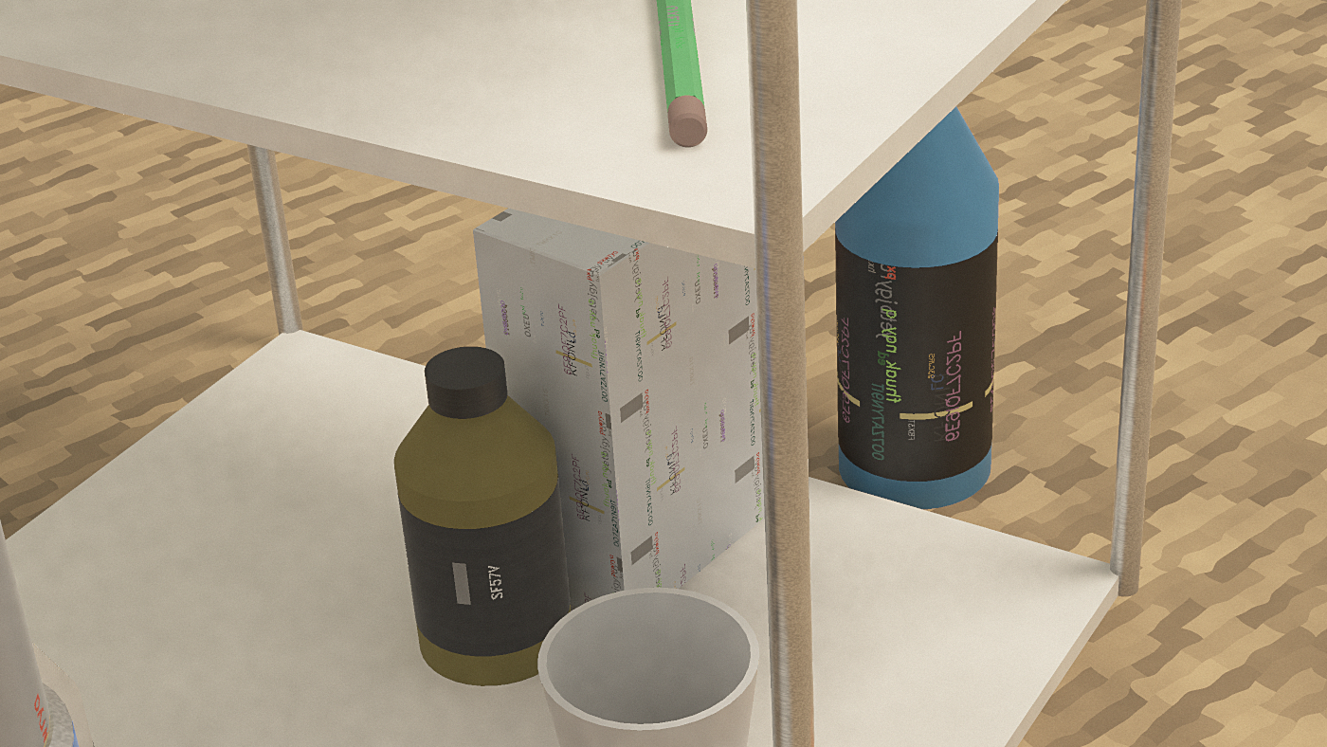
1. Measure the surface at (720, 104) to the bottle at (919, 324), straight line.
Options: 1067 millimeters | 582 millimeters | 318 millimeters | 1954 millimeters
318 millimeters
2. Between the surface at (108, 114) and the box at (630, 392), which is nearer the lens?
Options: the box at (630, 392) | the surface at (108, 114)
the box at (630, 392)
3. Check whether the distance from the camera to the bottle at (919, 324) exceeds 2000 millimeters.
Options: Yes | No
No
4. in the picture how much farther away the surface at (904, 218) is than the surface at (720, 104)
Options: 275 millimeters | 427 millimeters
275 millimeters
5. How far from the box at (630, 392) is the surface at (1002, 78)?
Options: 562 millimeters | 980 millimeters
562 millimeters
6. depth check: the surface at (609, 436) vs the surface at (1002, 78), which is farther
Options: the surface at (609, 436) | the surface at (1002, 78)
the surface at (1002, 78)
